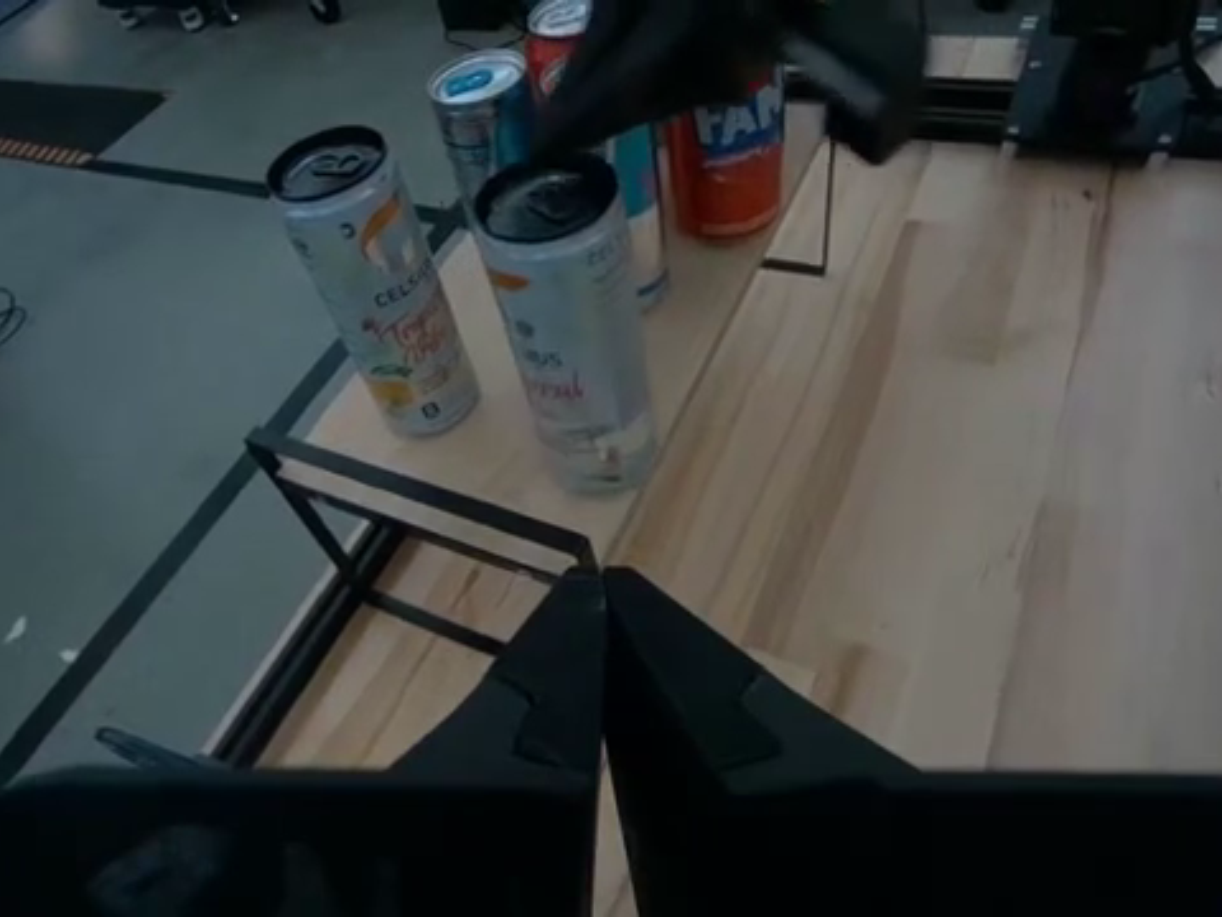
Would light from a torch held at the silver can near [334, 174] have to travel right or left across the picture to reach the red can near [724, 138]?
A: left B: right
B
Does the silver can near [334, 174] lie within pixel columns 0 to width / 2?
A: yes B: no
A
